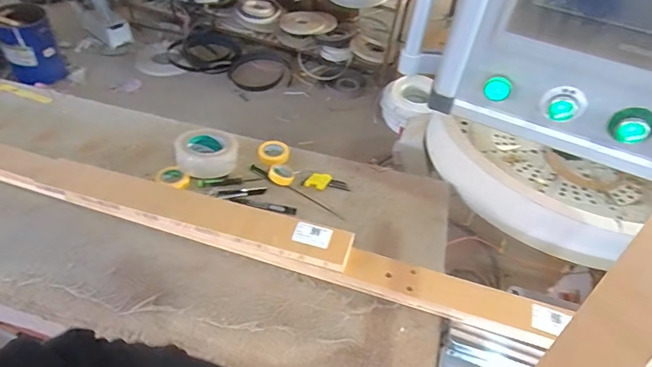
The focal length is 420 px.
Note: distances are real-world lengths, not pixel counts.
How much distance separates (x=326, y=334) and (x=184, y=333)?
0.702 feet

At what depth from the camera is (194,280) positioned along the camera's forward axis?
2.251 ft

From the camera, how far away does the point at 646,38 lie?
1.304 ft

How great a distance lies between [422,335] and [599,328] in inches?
14.78

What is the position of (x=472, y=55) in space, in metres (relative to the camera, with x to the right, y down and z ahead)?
(0.170, -0.149, 0.483)

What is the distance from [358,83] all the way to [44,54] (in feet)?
6.021

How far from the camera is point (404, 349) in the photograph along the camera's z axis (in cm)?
63.2

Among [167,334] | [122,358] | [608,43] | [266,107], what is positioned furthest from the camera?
[266,107]

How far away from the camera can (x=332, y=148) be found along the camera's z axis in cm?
234.8

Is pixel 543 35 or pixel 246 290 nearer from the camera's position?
pixel 543 35

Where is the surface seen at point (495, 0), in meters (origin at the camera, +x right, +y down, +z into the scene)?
(0.178, -0.192, 0.437)

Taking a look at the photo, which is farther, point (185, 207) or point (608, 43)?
point (185, 207)

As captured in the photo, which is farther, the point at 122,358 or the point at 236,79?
the point at 236,79

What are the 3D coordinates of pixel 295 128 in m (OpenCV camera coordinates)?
(-0.181, -0.322, 2.437)

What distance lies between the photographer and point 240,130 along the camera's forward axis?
235.8 cm

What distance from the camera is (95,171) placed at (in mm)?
751

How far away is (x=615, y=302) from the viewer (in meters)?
0.301

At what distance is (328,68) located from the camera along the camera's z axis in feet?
9.029

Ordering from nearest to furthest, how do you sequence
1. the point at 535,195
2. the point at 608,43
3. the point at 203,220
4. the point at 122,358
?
the point at 122,358 → the point at 608,43 → the point at 203,220 → the point at 535,195

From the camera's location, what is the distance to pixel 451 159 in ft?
3.045

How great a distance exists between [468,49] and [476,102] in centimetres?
6.8

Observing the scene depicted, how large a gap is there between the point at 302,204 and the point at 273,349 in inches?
11.44

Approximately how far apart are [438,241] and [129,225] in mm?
556
